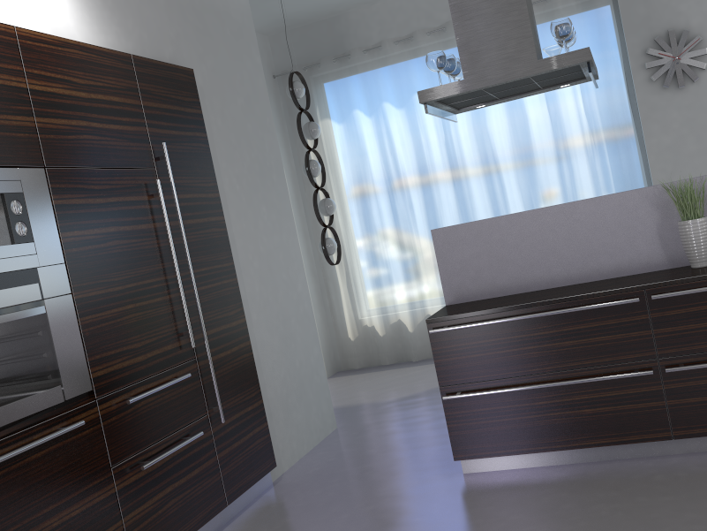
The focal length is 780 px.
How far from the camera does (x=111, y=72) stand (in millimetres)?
3862

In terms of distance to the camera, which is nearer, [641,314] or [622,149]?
[641,314]

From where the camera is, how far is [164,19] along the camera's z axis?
452 centimetres

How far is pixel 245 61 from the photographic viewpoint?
5408 mm

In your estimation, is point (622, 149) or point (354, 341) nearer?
point (622, 149)

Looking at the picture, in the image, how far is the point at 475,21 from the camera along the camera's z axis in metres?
4.36

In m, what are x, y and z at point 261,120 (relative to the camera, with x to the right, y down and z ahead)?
(-0.64, -1.01, 5.48)

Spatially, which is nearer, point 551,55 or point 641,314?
point 641,314

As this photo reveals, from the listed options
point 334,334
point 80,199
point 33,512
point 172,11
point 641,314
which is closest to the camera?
point 33,512

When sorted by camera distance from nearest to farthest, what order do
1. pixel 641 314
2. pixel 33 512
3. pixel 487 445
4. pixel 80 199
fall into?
pixel 33 512 < pixel 80 199 < pixel 641 314 < pixel 487 445

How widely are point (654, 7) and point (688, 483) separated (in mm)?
4608

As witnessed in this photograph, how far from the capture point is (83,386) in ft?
10.8

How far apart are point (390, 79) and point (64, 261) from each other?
477cm

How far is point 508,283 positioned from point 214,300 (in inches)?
65.0

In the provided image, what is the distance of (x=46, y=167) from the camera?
132 inches

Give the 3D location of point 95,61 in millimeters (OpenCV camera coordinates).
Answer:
(-1227, -972, 3761)

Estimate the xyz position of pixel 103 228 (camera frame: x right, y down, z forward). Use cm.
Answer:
(-114, -17, 360)

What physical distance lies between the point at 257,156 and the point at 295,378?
1.51 meters

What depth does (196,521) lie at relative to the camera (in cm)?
386

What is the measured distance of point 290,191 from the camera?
308 inches

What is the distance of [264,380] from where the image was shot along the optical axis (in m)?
4.87

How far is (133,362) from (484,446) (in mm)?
1807

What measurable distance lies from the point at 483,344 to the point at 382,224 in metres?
3.82
